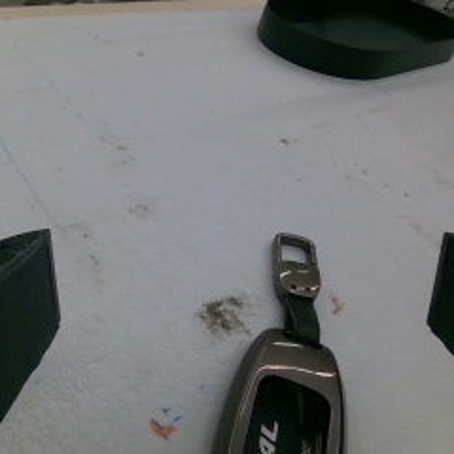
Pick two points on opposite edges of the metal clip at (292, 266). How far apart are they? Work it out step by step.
True size ~ 2.2 cm
Endpoints: (273, 266), (316, 266)
Size in pixels = 316 - 273 = 43 px
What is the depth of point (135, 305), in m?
0.176
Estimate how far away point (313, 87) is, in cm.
37.2
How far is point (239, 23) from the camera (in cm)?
46.1
